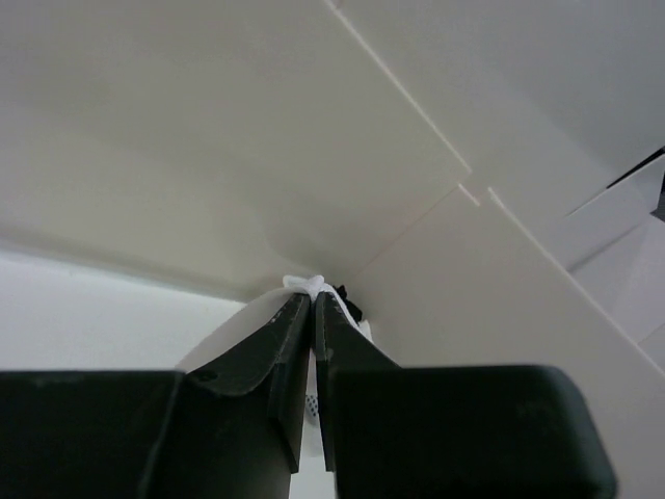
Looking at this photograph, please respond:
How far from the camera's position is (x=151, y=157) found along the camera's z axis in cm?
57.6

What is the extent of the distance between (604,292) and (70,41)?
1982 mm

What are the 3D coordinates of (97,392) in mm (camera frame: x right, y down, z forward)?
(-19, 11, 33)

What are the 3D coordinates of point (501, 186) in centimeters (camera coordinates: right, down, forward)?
(45.5, -17.7, 103.9)

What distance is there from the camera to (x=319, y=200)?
2.619 feet

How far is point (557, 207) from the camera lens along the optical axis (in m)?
1.260

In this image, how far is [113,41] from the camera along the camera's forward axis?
45.0 centimetres

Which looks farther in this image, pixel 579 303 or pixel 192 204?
pixel 579 303

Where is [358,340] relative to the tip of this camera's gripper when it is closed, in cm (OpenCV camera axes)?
(1.3, 0.3, -5.5)

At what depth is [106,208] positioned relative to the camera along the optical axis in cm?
61.0

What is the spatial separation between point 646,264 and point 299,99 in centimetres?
171.8

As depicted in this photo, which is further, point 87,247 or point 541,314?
point 541,314

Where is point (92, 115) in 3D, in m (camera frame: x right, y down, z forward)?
(-0.290, -0.174, 0.501)

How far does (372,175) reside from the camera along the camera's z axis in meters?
0.804

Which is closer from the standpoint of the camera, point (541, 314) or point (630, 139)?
point (541, 314)

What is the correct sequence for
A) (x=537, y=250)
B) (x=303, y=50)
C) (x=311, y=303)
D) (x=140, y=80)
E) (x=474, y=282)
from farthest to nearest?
(x=474, y=282), (x=537, y=250), (x=303, y=50), (x=140, y=80), (x=311, y=303)

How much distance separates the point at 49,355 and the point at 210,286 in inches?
14.26

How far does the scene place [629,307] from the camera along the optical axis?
1.640 meters

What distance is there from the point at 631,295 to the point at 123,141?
75.26 inches

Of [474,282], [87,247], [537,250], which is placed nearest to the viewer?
[87,247]

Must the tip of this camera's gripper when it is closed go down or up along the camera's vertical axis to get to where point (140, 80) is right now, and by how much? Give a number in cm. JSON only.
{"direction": "up", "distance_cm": 23.1}

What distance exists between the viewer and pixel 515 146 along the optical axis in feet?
3.057

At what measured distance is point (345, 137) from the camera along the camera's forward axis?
702 mm

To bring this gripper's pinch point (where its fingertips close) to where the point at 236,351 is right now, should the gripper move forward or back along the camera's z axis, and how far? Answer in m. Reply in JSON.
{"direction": "back", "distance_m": 0.060}

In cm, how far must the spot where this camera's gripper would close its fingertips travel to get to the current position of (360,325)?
85.2

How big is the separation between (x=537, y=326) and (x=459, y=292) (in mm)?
171

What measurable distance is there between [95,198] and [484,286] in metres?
0.749
